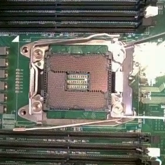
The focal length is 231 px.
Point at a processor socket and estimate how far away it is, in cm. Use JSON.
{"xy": [71, 81], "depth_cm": 20.3}
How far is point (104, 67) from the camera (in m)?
0.202
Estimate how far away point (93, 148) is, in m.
0.198
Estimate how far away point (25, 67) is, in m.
0.207
